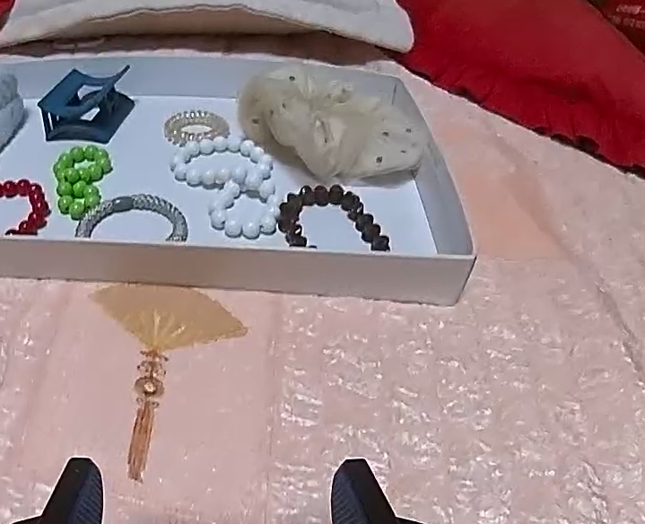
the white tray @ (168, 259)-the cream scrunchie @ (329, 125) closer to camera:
the white tray
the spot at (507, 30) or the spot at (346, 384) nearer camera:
the spot at (346, 384)
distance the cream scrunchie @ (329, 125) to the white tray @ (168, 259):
13.9 cm
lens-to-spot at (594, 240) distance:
35.5 cm
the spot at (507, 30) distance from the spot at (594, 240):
24.7 cm
